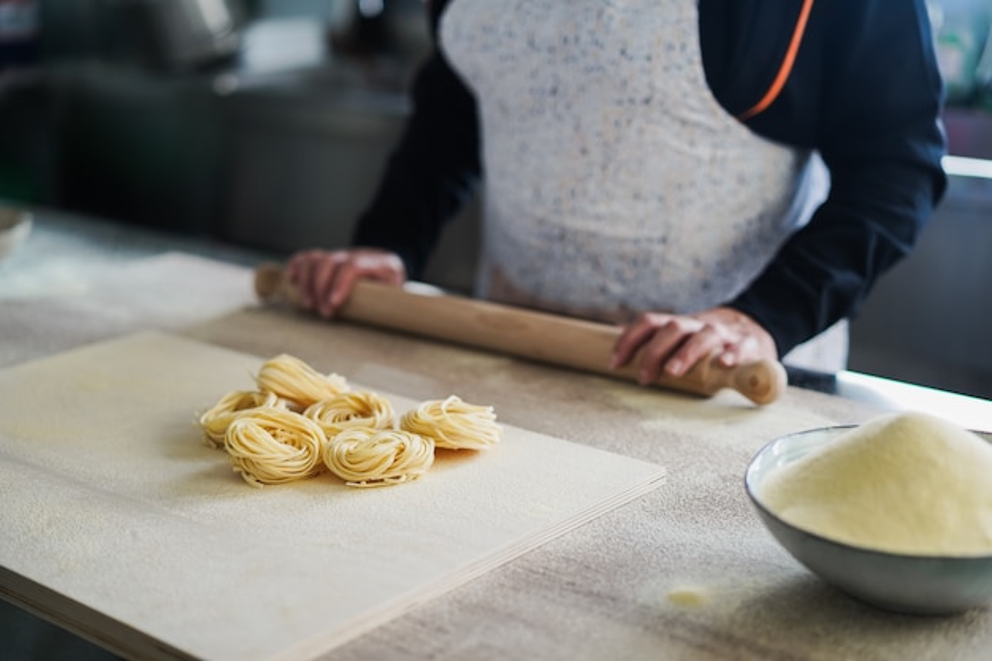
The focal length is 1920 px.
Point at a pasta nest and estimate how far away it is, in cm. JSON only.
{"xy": [377, 457], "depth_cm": 157.7}
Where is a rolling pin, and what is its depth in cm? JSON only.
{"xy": [522, 335], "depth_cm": 193.1}
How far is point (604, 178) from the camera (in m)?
2.04
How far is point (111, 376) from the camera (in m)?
1.86
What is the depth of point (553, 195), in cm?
209.2
